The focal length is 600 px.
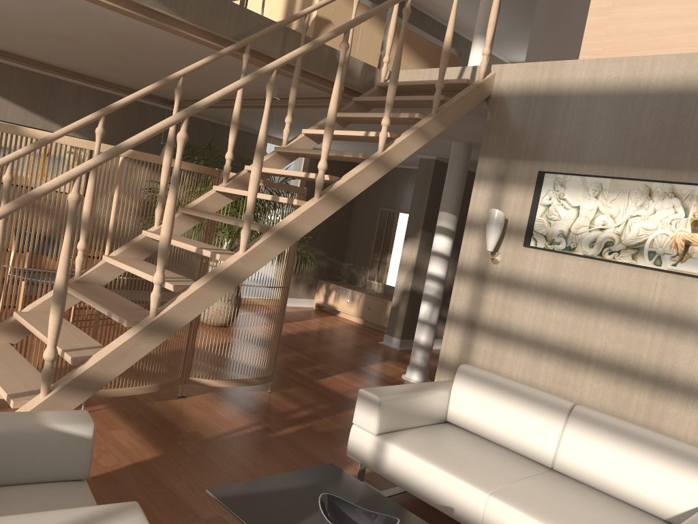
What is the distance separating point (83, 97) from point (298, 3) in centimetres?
267

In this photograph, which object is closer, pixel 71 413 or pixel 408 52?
pixel 71 413

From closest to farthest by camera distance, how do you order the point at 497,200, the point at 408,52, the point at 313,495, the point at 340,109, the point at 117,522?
the point at 117,522 < the point at 313,495 < the point at 497,200 < the point at 340,109 < the point at 408,52

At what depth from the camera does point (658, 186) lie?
334cm

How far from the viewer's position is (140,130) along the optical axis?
23.5 feet

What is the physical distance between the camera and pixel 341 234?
382 inches

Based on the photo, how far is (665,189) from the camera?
3312 mm

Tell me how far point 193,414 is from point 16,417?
1988 millimetres

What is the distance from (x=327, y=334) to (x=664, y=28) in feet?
16.7

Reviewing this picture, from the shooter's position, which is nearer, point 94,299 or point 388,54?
point 94,299

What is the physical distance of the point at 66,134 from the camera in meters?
3.22

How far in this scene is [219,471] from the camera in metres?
3.29

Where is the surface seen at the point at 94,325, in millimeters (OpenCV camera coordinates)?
(-1544, 386, 3665)

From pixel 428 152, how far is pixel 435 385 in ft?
13.0

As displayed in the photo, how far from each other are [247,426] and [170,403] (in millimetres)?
594

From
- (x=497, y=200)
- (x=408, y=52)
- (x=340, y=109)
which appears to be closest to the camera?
(x=497, y=200)

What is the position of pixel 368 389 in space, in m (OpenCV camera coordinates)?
(0.11, 0.70, 3.30)

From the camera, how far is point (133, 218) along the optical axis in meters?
7.29

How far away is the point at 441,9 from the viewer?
987 cm

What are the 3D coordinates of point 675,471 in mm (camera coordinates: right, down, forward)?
(1486, 952, 2753)

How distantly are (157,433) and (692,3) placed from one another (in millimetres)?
4020

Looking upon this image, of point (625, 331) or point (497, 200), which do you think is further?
point (497, 200)

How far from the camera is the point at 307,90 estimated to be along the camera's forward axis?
5.14 metres
